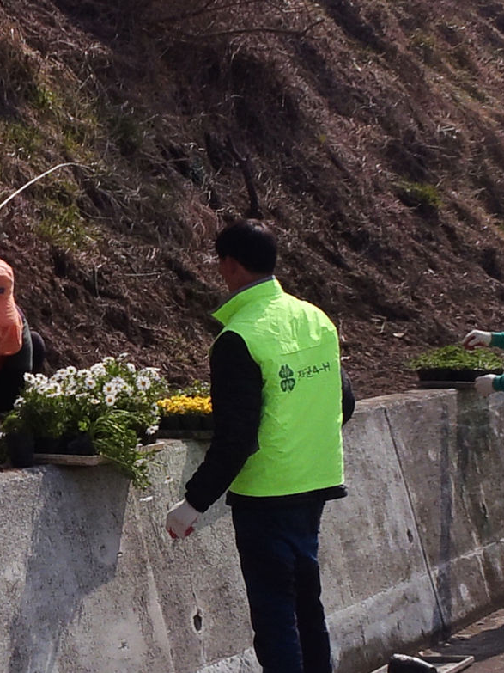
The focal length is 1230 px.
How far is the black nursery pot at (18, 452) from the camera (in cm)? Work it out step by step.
Endpoints: (20, 430), (20, 468)
Actual size ≈ 16.8 cm
Size in pixels = 468 - 430 = 38 px
Depth = focal length · actual size / size in pixels = 1230 · 16.8 / 38 = 543.8 cm
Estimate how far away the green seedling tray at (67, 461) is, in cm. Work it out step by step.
Endpoints: (34, 459), (109, 461)
Actual size ≈ 33.3 cm
Size in pixels = √((109 - 34)² + (461 - 459)²) = 75 px
Depth = focal length · actual size / size in pixels = 1230 · 33.3 / 75 = 546.1 cm
